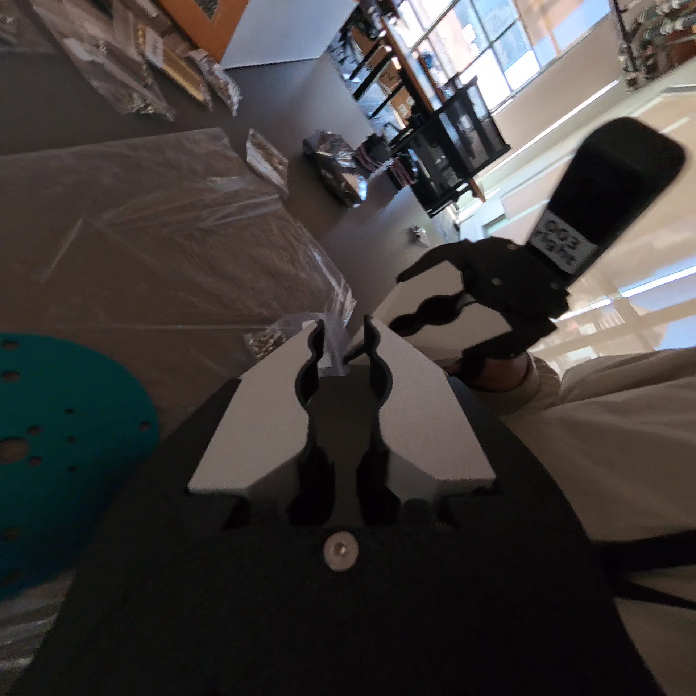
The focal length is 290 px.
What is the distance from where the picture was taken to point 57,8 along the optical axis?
0.156 metres

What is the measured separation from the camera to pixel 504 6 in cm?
410.6

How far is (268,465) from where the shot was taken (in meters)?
0.068

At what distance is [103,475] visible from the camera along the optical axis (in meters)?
0.105

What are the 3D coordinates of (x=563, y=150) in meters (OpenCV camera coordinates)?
(3.100, -2.834, 4.201)

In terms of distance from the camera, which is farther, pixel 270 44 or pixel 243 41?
pixel 270 44

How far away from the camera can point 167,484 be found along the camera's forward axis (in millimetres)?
64

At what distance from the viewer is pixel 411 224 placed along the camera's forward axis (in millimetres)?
505

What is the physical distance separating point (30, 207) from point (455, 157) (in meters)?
2.259

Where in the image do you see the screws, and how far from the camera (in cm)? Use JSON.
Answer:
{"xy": [263, 340], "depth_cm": 18.0}

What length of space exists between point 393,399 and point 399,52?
2350mm

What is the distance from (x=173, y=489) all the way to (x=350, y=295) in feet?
0.753

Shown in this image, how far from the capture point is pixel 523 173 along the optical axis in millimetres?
4686

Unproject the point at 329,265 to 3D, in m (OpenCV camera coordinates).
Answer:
(-0.017, -0.075, 0.267)

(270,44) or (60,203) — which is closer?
(60,203)

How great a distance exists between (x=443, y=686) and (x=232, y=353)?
0.499ft

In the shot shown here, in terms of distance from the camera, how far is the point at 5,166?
0.118 meters
